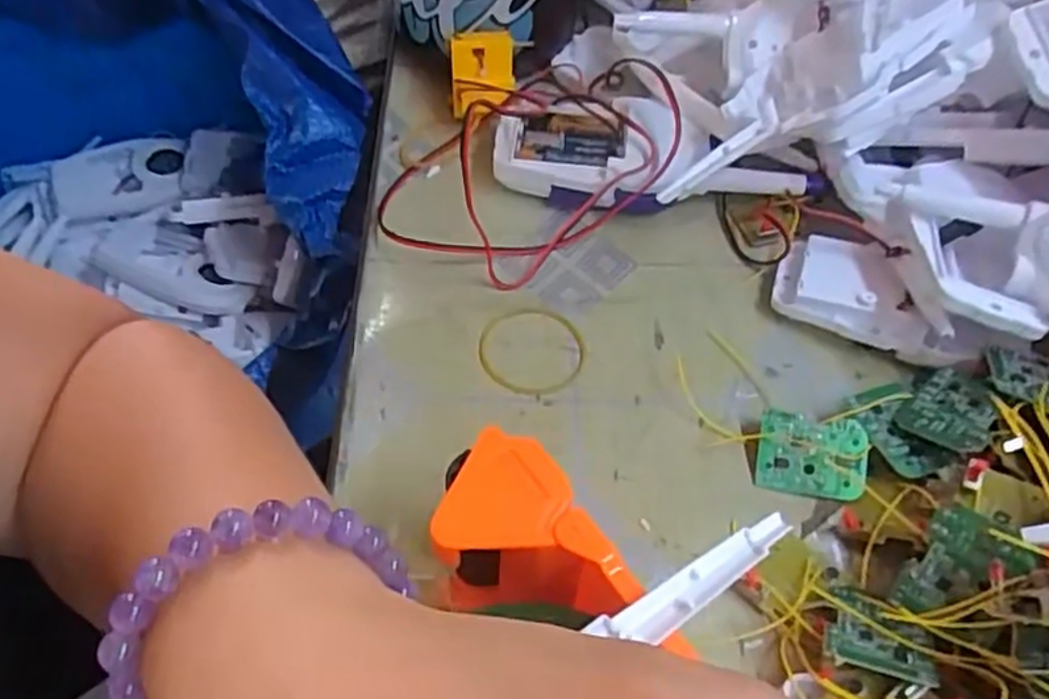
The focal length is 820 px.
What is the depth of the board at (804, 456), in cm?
33.6
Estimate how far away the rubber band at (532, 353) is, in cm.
37.5
